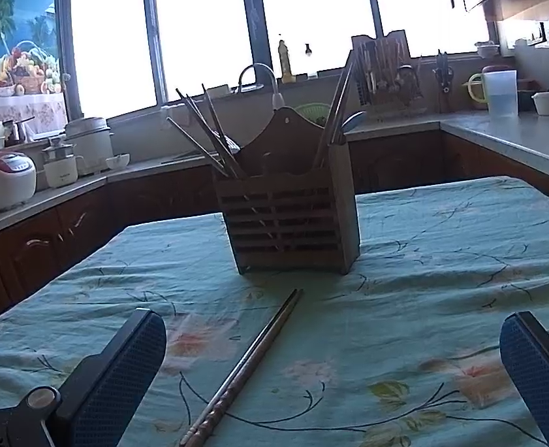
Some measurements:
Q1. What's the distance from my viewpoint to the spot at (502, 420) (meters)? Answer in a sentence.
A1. The camera sees the spot at (502, 420) at a depth of 0.176 m.

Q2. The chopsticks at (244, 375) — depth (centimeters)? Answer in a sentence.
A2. The camera sees the chopsticks at (244, 375) at a depth of 28.1 cm.

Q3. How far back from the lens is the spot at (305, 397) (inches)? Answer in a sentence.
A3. The spot at (305, 397) lies at roughly 9.8 in from the camera.

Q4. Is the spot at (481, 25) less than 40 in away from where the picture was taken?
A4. no

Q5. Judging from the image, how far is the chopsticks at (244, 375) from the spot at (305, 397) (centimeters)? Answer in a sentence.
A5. A string stretched from the chopsticks at (244, 375) to the spot at (305, 397) would measure 5.3 cm.

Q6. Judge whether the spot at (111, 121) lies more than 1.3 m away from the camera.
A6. yes

